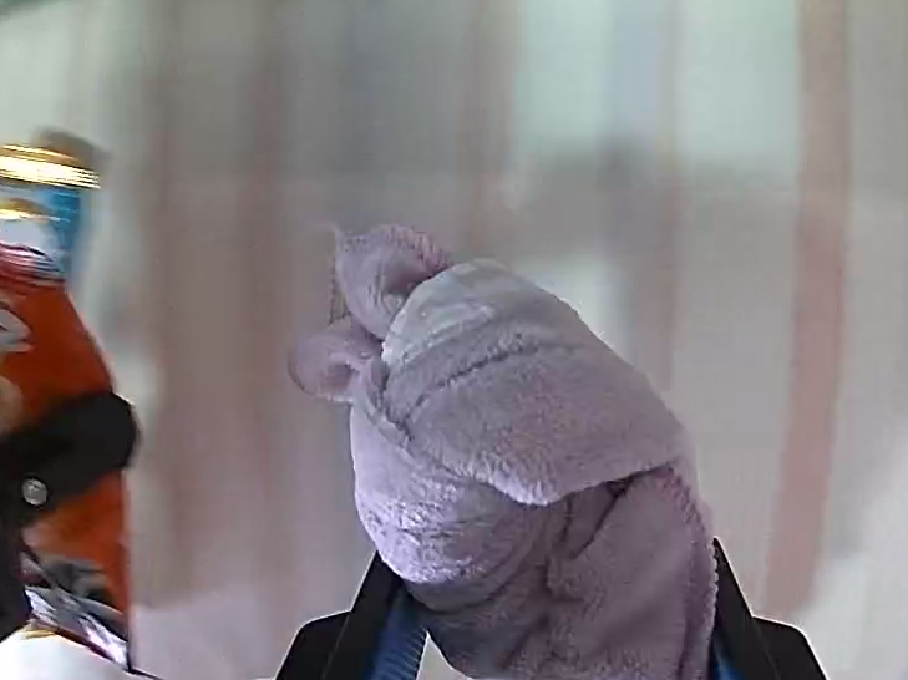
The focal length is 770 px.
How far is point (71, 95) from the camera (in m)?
0.187
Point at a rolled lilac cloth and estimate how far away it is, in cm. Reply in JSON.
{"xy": [518, 475], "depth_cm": 9.0}
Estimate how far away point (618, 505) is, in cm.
9.7
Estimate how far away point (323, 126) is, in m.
0.172
